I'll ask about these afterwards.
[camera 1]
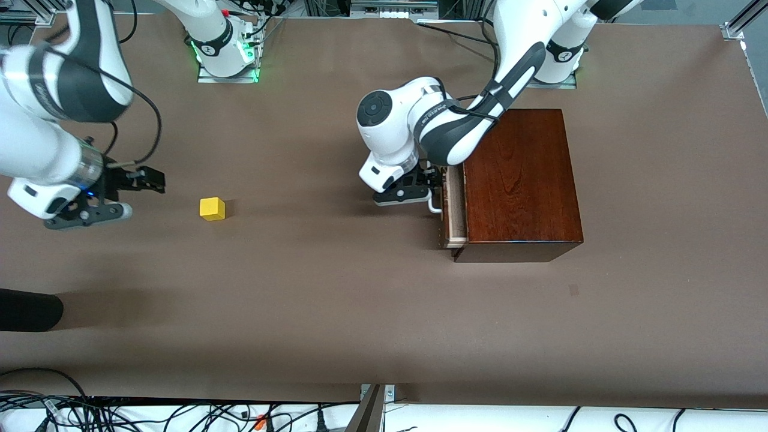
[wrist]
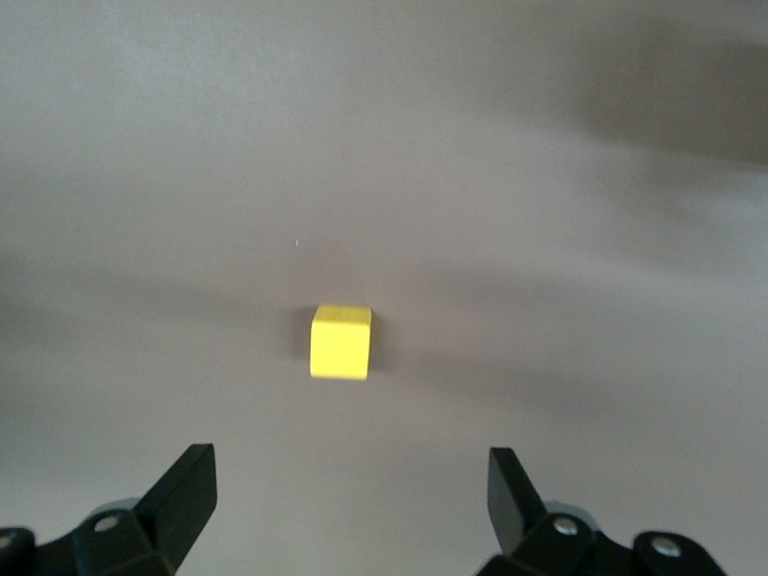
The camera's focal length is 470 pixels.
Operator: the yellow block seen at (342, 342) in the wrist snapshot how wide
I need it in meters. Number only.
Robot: 0.051
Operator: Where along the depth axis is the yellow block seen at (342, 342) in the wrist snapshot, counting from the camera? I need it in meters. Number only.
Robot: 0.395
